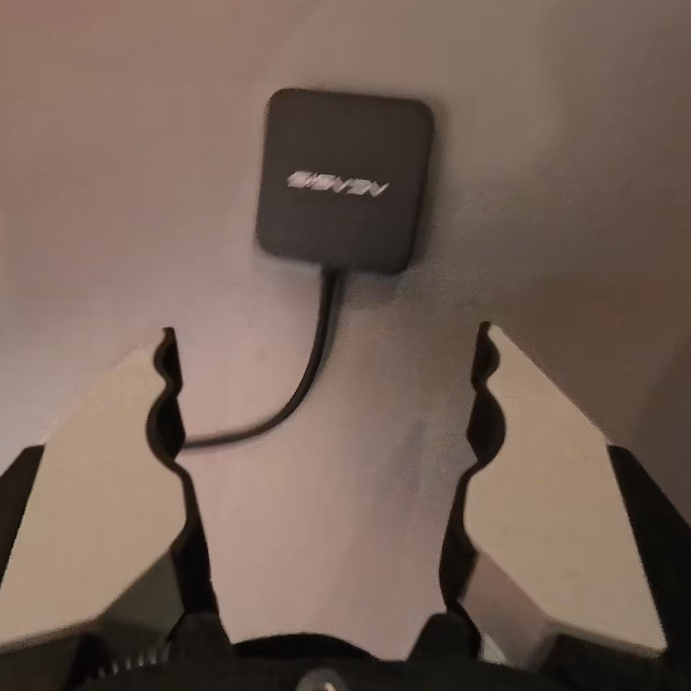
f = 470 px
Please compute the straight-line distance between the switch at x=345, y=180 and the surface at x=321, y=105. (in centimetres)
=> 2.7 cm
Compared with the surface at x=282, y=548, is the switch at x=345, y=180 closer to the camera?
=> Yes.
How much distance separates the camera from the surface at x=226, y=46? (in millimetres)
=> Estimated at 187 mm.
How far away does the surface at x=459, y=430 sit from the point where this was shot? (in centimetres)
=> About 19.9 cm from the camera.
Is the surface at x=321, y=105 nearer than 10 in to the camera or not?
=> Yes.
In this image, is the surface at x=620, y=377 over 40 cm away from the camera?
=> No.
